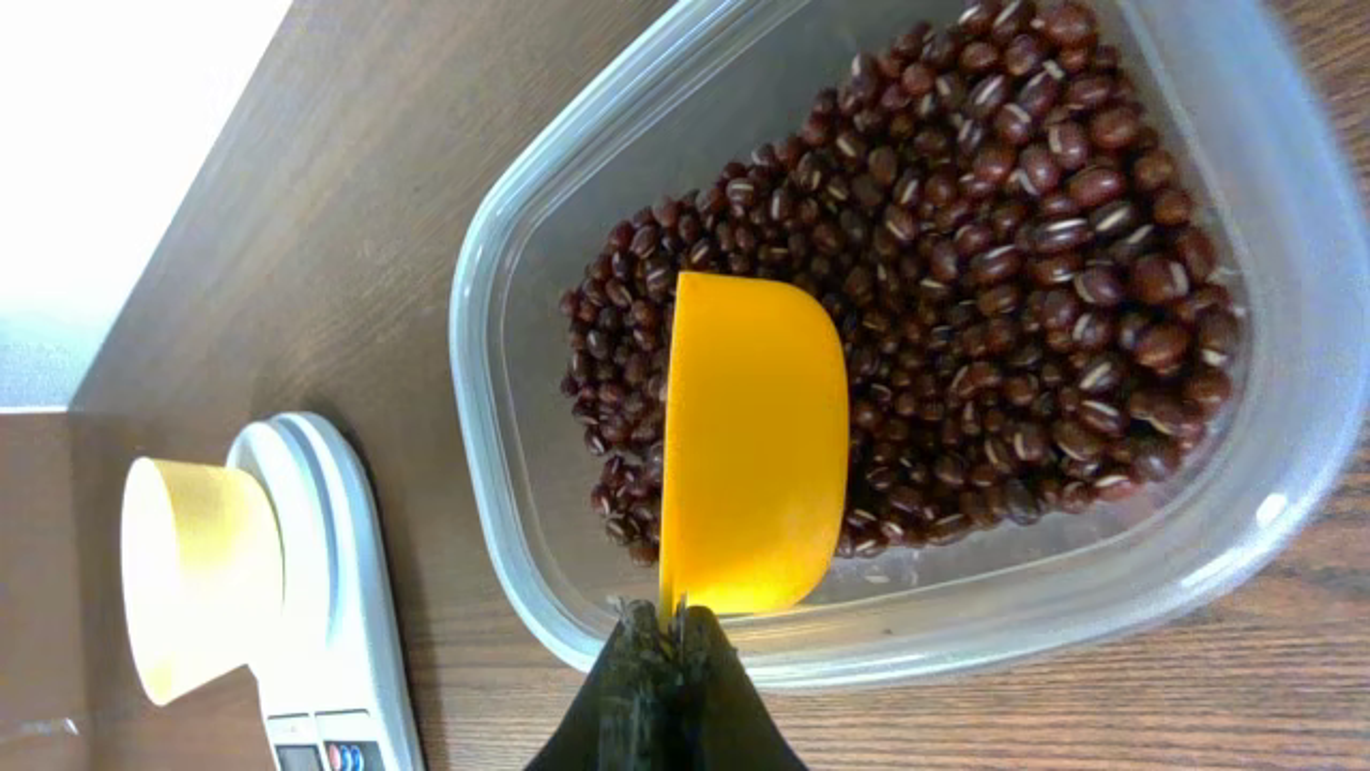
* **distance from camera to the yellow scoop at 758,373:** 116 mm
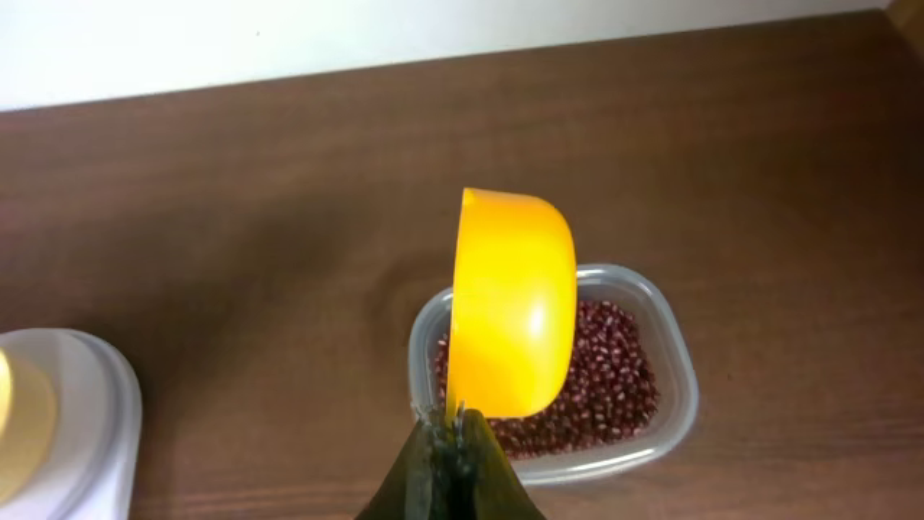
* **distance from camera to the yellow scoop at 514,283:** 111 mm
